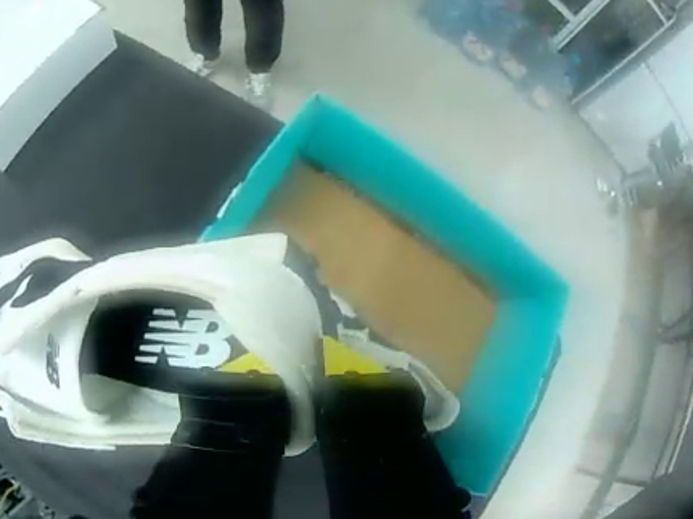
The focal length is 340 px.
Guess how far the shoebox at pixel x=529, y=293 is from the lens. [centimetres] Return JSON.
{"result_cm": 44.4}

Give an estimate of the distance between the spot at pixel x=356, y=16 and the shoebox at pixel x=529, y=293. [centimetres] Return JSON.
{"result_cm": 180.7}

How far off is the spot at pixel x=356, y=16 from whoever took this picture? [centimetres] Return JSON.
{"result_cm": 156.1}

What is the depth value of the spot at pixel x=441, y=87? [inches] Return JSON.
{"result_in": 64.3}

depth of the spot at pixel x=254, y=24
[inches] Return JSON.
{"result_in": 35.1}

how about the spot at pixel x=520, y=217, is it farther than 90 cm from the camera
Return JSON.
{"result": true}

